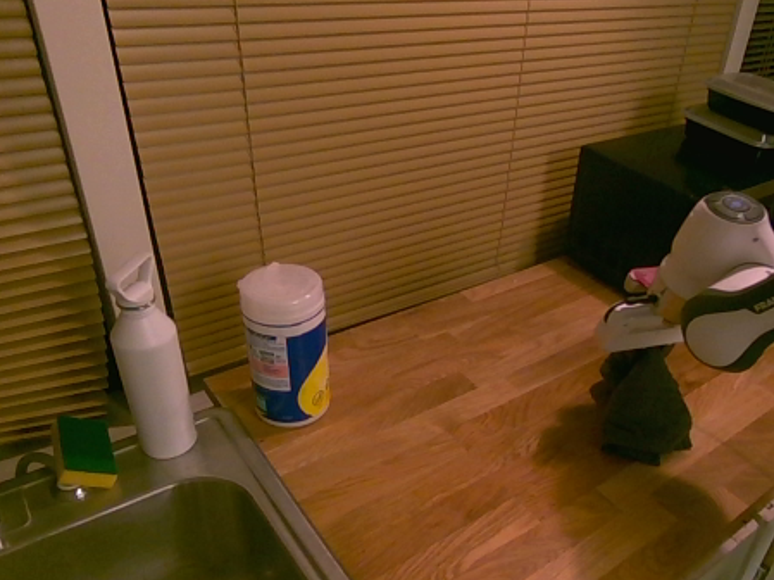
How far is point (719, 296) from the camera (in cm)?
74.2
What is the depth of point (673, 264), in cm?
85.5
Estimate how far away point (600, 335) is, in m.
0.938
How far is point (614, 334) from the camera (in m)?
0.910
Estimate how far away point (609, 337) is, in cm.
91.9
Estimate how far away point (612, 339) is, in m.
0.917
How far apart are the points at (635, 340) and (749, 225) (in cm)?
23.2
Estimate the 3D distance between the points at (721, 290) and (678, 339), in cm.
21.7
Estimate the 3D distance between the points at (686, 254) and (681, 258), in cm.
1.0
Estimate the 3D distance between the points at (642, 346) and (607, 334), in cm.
6.4
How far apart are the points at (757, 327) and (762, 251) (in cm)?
11.6
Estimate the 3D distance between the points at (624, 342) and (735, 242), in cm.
21.3
